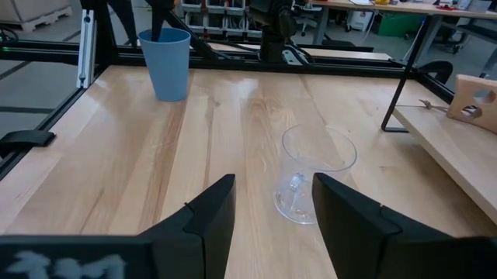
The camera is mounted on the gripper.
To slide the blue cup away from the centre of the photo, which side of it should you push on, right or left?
right
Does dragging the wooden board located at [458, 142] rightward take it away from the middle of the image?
yes
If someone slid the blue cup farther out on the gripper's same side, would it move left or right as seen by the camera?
left
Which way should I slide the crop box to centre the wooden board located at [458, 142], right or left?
right
